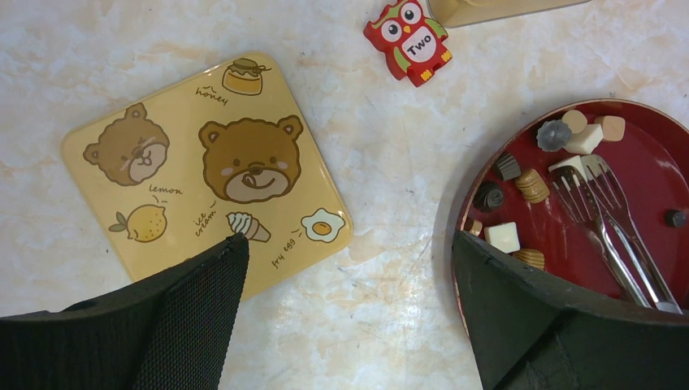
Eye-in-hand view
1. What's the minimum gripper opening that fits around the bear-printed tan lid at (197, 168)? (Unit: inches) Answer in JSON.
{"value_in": 7.1}
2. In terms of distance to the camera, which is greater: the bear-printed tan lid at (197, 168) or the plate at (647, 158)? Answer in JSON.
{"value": "plate"}
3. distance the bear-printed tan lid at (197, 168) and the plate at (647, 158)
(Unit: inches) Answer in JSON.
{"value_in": 17.3}
